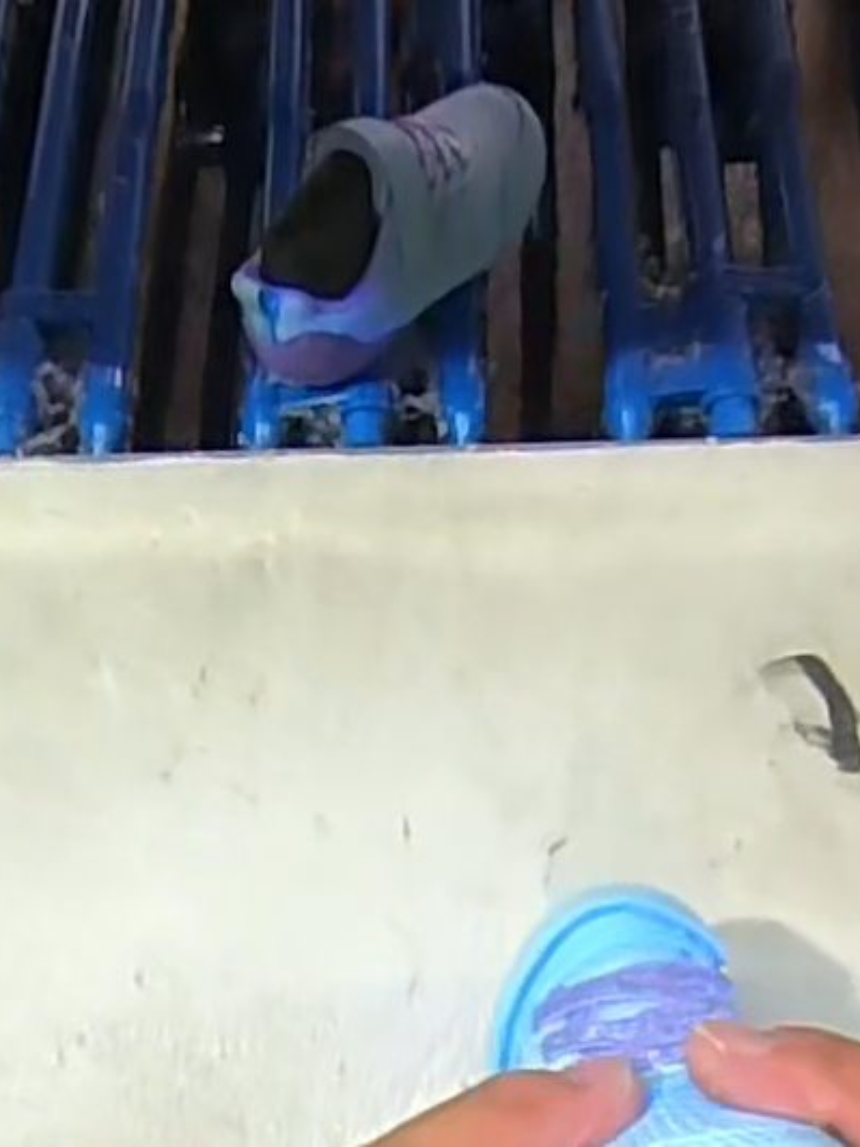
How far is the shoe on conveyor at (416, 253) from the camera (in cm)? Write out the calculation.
Edge pixels: (248, 343), (533, 107)
Physical size ≈ 14.0 cm
Size in the image = √((533 - 248)² + (343 - 107)²) = 370 px
Focal length ≈ 1370 px
Distance = focal length × physical size / size in the image = 1370 × 14.0 / 370 = 51.8 cm
